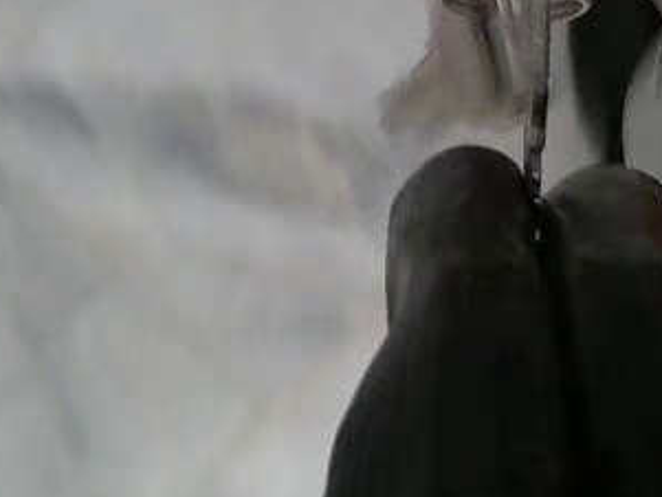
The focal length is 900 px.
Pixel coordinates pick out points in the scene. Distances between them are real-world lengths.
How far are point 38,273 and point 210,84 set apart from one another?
0.658 feet

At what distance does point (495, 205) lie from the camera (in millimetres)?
84

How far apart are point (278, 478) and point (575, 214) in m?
0.662

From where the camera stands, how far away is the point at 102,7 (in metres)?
0.649

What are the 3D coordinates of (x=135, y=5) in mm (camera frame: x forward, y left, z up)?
(643, 136, 172)

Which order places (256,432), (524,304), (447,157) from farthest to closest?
1. (256,432)
2. (447,157)
3. (524,304)

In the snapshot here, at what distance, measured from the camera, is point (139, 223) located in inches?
26.93

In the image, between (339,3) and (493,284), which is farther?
(339,3)

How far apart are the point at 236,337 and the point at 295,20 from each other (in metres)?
0.237

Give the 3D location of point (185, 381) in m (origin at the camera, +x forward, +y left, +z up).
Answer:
(0.705, 0.105, -0.099)

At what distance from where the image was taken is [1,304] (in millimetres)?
725

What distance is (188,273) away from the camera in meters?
0.683

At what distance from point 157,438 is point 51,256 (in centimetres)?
16.0

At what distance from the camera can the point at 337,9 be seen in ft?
1.989

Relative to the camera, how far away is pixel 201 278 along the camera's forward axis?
2.236ft

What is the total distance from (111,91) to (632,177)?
0.613 m

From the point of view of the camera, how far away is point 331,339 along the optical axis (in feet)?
2.213

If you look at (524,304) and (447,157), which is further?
(447,157)

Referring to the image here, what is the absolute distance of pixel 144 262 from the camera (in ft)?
2.274

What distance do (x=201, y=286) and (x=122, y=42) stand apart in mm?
185

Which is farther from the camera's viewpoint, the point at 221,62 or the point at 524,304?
the point at 221,62

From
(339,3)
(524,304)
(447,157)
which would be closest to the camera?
(524,304)

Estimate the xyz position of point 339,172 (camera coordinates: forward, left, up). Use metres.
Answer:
(0.631, -0.008, 0.053)
